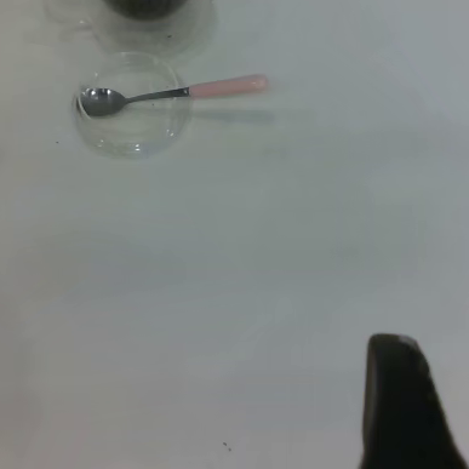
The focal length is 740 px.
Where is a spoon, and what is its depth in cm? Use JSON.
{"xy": [102, 102], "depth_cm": 55.9}
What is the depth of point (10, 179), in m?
0.530
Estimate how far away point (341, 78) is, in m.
0.567
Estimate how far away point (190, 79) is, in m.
0.570
